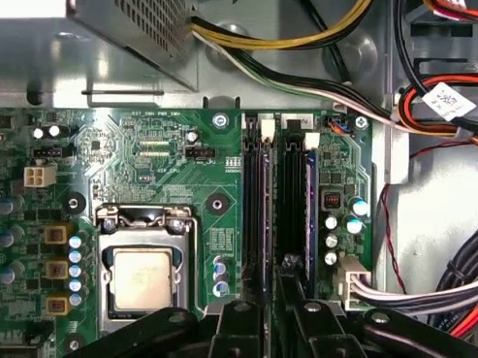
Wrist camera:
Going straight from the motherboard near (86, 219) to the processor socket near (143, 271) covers 40 mm.
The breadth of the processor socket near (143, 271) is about 30 mm.
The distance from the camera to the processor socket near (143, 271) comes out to 194 mm.
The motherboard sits 198 mm from the camera.
